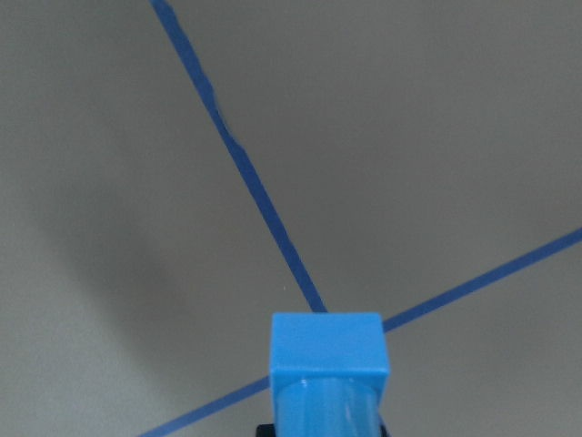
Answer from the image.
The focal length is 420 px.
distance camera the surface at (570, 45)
26.6 cm.
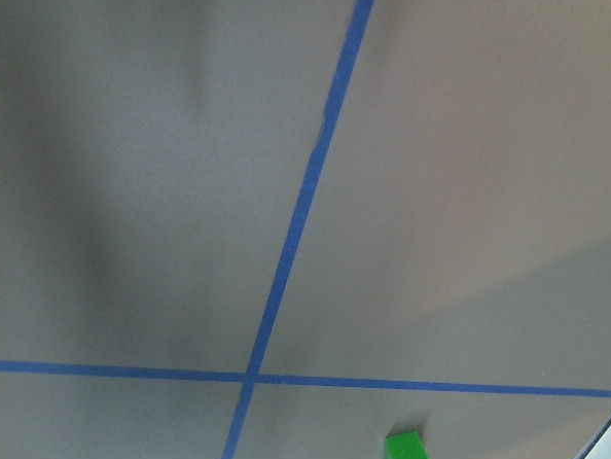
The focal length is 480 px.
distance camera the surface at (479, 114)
29.9 cm.
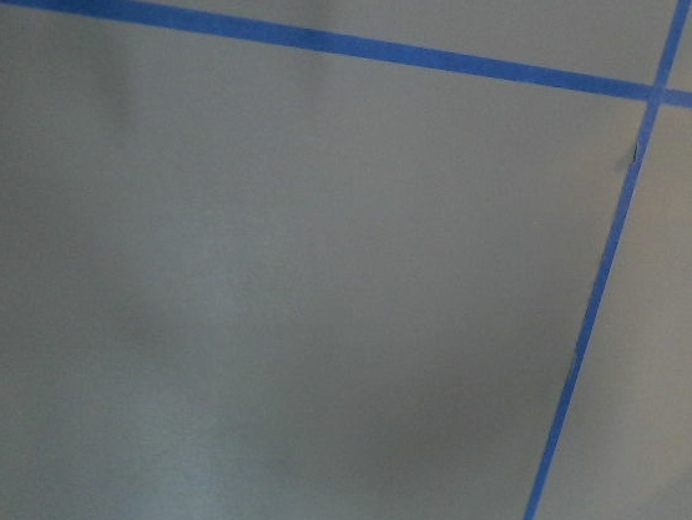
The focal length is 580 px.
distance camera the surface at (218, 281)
31.5 cm.
